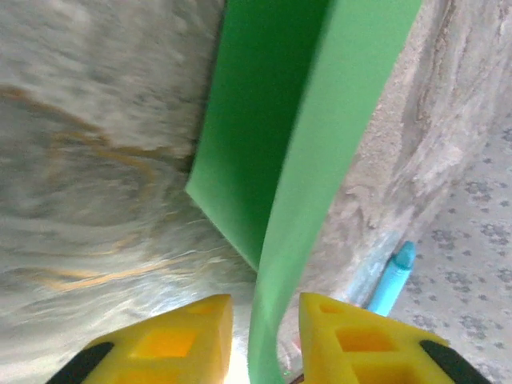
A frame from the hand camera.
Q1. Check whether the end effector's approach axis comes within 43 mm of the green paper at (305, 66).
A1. no

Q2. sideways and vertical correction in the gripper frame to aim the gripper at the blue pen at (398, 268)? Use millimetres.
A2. right by 194, then down by 219

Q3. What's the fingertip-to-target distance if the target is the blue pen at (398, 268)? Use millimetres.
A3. 413

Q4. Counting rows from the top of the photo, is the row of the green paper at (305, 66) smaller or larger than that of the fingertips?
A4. smaller

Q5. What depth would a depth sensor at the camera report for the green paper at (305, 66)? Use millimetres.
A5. 78

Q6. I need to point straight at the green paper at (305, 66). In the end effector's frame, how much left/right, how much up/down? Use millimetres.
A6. right by 10, then up by 66

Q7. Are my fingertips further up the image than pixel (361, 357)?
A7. yes

